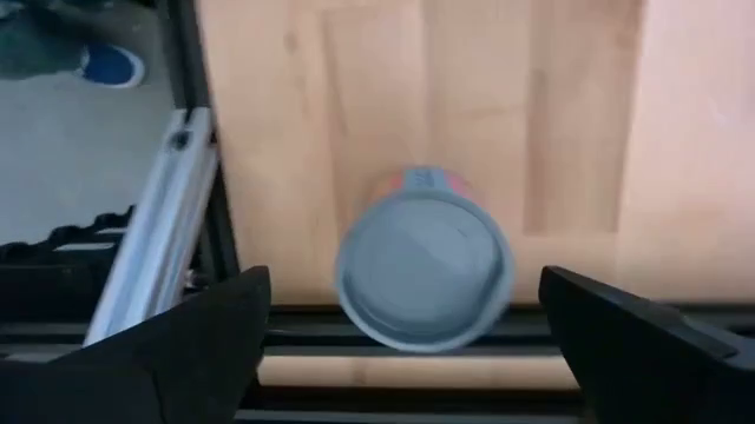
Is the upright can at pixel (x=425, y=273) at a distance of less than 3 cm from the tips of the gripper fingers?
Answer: No
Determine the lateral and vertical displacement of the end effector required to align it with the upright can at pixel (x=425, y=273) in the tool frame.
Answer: Right: 1.1 cm / down: 2.1 cm
